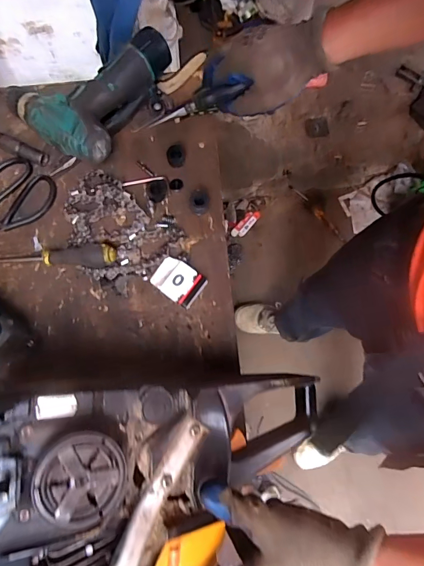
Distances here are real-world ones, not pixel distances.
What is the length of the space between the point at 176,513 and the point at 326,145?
4.632ft

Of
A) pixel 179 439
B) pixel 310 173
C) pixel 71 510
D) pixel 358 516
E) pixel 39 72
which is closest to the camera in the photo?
pixel 71 510

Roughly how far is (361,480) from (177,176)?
1.222m

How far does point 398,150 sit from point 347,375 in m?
0.887

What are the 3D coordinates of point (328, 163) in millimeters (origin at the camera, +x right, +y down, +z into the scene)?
(433, -444, 1443)

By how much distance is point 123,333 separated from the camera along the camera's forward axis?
49.2 centimetres

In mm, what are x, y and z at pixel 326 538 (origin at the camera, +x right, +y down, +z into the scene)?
(86, 192, 284)

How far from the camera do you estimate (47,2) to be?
502 millimetres

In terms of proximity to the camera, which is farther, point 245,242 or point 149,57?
point 245,242

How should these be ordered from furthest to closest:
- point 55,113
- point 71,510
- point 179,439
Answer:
point 55,113, point 179,439, point 71,510

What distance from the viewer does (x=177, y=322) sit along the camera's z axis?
49.4cm

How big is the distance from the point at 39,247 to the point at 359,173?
4.235ft

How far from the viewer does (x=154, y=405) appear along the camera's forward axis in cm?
33.3

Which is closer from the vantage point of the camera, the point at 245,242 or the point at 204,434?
the point at 204,434

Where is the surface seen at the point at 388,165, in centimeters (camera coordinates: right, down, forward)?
(66.4, -44.0, 146.6)

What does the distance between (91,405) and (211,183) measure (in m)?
0.348

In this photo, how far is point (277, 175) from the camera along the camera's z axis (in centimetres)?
140.8

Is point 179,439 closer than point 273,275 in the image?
Yes

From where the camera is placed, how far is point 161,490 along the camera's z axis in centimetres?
31.6

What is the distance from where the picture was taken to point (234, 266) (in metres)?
1.391

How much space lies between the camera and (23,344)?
47.5 cm

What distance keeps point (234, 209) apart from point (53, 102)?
38.28 inches

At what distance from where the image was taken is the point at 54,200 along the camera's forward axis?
1.716 feet
